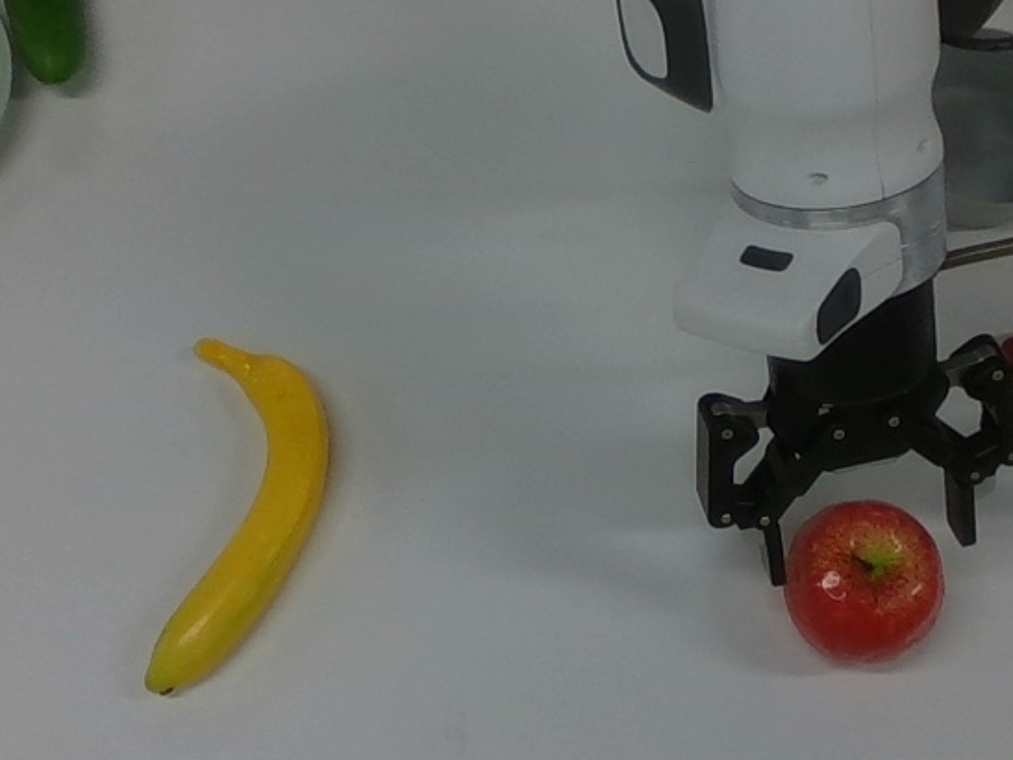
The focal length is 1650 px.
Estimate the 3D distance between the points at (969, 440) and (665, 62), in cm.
24.0
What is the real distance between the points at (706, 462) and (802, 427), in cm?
5.0
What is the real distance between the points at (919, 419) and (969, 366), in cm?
3.3
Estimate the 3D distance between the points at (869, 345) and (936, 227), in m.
0.057
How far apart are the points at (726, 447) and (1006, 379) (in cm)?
13.0
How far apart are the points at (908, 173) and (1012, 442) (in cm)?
17.6
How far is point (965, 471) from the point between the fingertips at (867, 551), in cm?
6.7
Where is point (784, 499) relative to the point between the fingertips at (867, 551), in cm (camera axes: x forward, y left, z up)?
-3.9, 4.7, 2.9
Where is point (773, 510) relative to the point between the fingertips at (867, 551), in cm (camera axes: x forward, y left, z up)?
-3.7, 5.1, 2.4
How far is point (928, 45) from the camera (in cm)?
63.4
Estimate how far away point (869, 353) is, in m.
0.698
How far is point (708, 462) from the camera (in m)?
0.768
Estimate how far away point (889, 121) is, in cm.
64.0
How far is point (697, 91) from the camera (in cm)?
69.2
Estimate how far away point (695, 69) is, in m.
0.683
